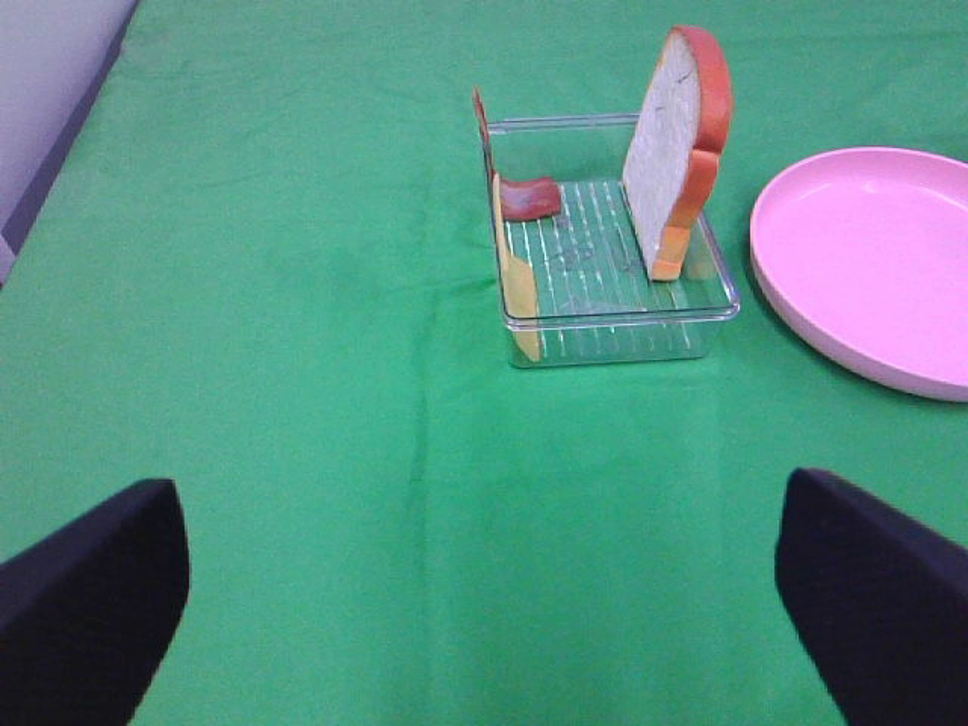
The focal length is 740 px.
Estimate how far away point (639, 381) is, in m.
0.440
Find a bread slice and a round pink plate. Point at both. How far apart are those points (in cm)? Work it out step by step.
Bread slice: at (676, 144), depth ~ 43.7 cm
Round pink plate: at (858, 230), depth ~ 51.4 cm
Gap across the image ~ 14.9 cm
Depth gap = 51.4 - 43.7 = 7.7 cm
Distance = sqrt(gap across the image**2 + depth gap**2) = sqrt(14.9**2 + 7.7**2) = 16.8 cm
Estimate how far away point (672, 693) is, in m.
0.331
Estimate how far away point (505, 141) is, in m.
0.536
